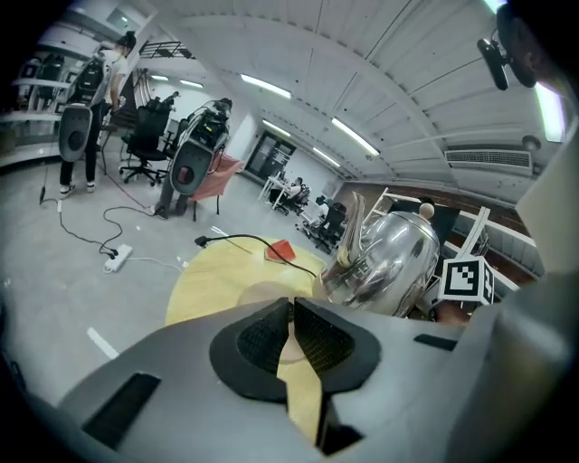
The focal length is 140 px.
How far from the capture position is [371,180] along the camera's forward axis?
4289 mm

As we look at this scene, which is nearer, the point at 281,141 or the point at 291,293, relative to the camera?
the point at 291,293

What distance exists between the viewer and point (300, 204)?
503.3cm

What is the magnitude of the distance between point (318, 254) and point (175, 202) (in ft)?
8.837

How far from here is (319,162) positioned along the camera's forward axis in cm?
485.4

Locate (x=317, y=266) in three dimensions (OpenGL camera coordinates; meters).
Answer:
(0.104, -0.137, -0.502)

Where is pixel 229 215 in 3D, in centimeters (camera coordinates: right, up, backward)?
(-98.0, 23.2, -207.9)

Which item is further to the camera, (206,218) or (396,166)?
(396,166)

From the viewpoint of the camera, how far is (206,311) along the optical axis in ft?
0.539

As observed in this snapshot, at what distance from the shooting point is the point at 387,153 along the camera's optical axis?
8.891 ft

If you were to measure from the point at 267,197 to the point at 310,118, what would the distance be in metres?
2.793

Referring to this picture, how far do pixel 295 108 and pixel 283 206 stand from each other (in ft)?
9.776

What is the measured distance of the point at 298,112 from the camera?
326.9 centimetres

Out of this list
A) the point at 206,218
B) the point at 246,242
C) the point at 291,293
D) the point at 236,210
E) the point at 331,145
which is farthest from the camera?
the point at 331,145

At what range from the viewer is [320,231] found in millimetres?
3188

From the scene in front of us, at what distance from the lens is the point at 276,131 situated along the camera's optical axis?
4502mm

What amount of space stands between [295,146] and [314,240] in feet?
12.208
